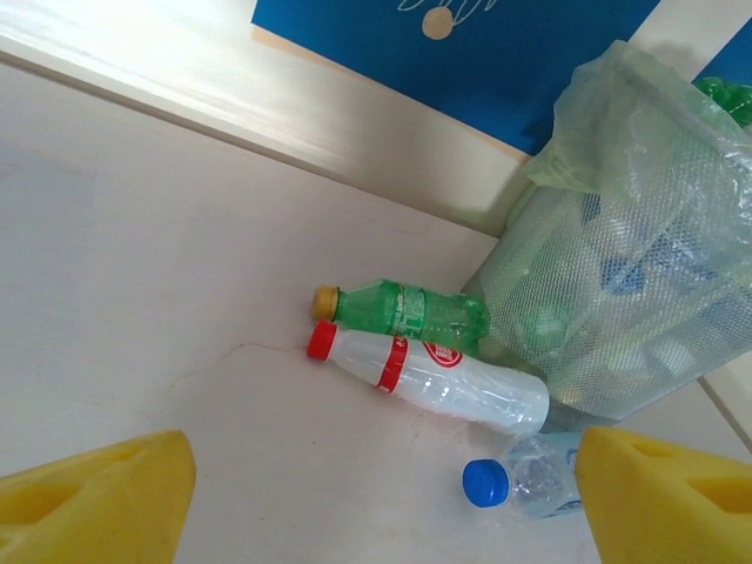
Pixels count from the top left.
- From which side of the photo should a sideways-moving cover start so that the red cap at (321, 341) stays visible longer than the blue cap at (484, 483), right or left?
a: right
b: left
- a: right
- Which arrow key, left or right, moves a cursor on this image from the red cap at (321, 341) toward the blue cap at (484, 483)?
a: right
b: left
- a: right
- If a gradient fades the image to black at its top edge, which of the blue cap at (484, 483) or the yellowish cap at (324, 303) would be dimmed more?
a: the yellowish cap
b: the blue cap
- a: the yellowish cap
